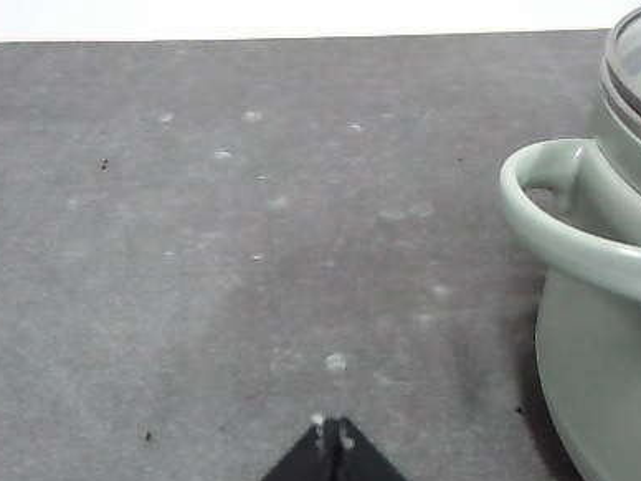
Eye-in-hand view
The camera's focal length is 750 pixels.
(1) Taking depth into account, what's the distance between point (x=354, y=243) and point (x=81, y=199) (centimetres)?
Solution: 17.6 cm
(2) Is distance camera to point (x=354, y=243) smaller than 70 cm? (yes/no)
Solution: yes
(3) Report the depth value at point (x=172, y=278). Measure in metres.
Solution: 0.392 m
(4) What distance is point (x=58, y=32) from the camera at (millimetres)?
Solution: 750 mm
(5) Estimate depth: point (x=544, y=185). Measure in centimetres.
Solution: 22.6 cm
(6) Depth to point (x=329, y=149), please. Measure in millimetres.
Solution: 526 mm
